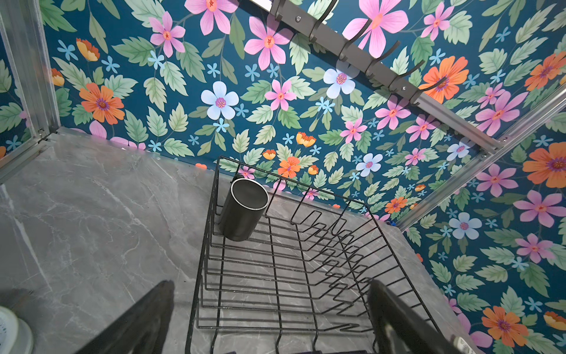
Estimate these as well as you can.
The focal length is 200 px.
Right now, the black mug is 268 mm from the gripper tips.
